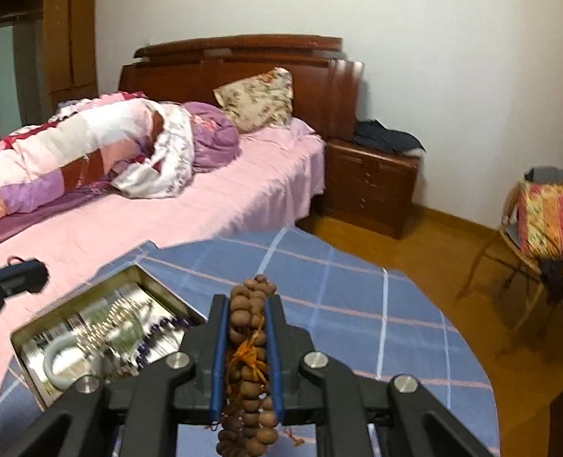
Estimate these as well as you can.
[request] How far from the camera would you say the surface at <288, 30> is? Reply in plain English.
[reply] About 5.5 feet from the camera.
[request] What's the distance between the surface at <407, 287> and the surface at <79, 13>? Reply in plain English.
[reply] approx 11.5 feet
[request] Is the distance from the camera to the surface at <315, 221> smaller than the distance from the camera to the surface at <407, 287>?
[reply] no
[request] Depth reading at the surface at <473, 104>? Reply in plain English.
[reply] Depth: 4.8 feet.
